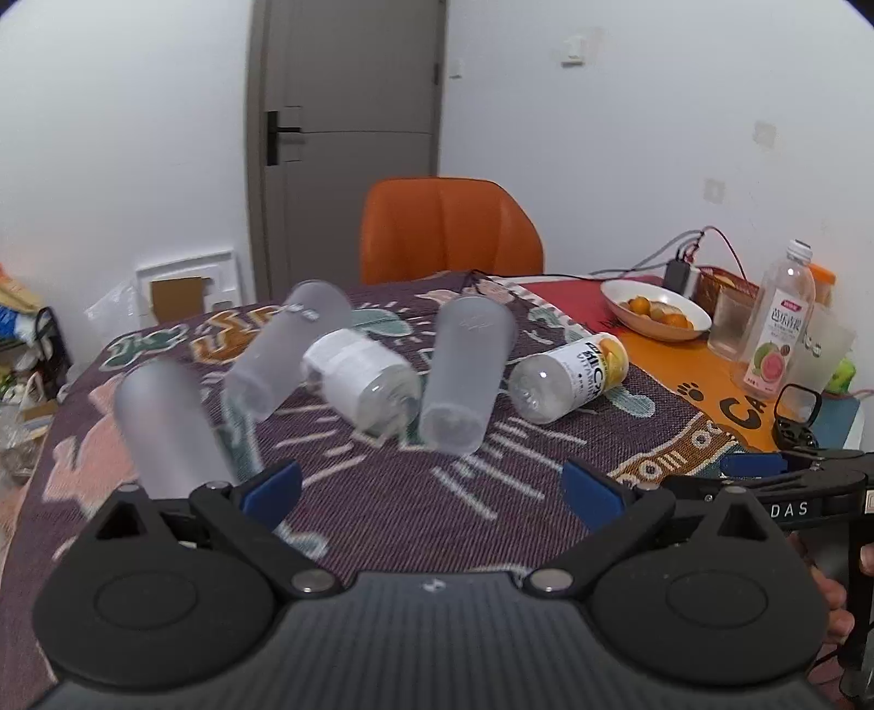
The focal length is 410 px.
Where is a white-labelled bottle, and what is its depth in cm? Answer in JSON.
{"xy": [360, 382], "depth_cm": 30.9}
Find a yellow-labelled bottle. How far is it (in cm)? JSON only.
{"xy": [573, 377], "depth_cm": 33.7}
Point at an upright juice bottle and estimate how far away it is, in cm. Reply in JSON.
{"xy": [775, 333], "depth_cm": 38.6}
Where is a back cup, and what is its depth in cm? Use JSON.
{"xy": [284, 349], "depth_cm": 35.1}
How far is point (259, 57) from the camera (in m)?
1.139
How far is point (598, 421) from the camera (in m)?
0.367
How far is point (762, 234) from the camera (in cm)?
62.5
